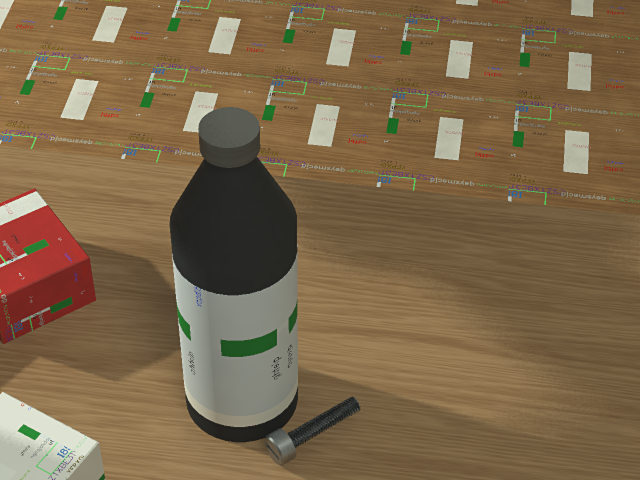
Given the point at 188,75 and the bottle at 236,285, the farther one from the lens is the point at 188,75.
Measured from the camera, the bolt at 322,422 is 83.7 centimeters away.
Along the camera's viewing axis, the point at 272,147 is 196.9 centimeters out.
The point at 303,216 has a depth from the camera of 97.0 centimeters.
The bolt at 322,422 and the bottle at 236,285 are 13.0 centimeters apart.
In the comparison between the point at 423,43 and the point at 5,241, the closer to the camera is the point at 5,241.
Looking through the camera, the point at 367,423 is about 85.2 centimeters away.
